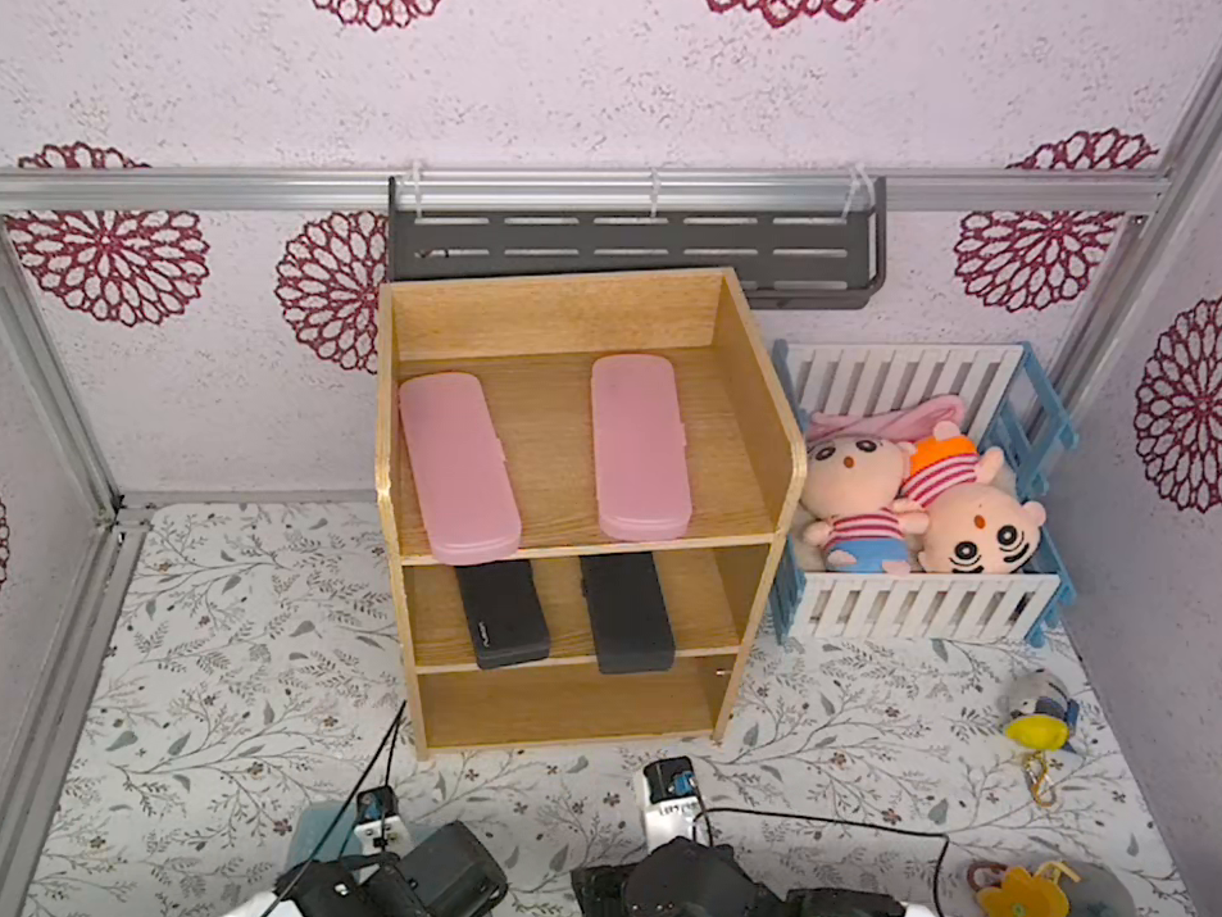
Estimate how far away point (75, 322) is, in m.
1.078
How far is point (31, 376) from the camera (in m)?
1.100
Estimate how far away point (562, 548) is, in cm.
76.2
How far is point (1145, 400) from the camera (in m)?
1.033
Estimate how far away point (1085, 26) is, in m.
0.859
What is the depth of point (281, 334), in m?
1.102
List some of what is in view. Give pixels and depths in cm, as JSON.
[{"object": "blue white toy crib", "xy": [1007, 398], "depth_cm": 115.7}, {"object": "yellow grey keychain toy", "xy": [1043, 727], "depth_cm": 97.8}, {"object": "orange hat plush doll", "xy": [950, 499], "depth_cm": 106.1}, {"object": "pink striped plush doll", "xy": [855, 470], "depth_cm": 105.0}, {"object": "wooden three-tier shelf", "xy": [580, 479], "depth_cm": 80.2}]
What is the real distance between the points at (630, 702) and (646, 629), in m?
0.150
